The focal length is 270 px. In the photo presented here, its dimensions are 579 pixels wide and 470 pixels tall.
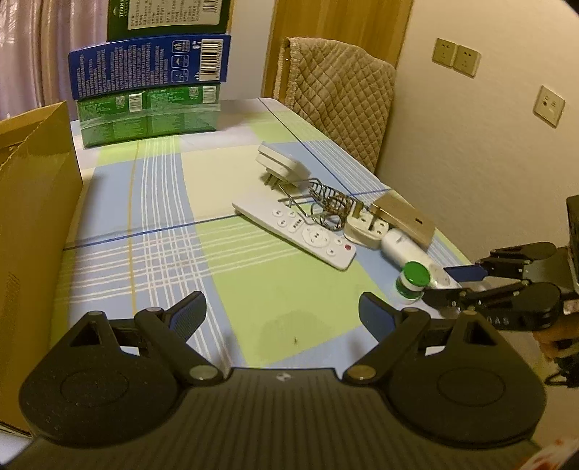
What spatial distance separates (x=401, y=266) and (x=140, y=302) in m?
0.26

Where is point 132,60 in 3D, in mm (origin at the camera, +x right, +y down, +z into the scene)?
(-242, -271, 321)

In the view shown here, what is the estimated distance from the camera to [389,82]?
748mm

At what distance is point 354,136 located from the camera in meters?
0.82

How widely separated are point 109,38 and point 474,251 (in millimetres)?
1058

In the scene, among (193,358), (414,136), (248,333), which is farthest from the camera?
(414,136)

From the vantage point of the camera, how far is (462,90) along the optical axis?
61.3cm

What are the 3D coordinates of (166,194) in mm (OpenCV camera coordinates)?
(-150, -44, 321)

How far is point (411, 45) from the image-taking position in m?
0.71

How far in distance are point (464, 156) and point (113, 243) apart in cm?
89.1

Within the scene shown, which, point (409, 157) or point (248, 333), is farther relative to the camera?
point (409, 157)

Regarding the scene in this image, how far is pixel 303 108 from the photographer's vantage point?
68.1cm

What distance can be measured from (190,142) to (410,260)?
0.39 meters

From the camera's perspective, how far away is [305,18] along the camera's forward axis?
56.2 centimetres

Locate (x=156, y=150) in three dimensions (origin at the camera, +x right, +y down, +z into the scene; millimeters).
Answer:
(-211, -130, 401)

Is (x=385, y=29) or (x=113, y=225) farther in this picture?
(x=385, y=29)

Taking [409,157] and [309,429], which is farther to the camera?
[409,157]

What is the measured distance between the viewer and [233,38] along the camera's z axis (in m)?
0.78

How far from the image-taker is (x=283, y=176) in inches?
13.02

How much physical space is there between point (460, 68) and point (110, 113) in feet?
3.02

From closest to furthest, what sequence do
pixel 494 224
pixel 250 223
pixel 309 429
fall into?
1. pixel 309 429
2. pixel 250 223
3. pixel 494 224

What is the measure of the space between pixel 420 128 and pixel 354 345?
845 mm

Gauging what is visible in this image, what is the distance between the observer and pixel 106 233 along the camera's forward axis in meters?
0.26
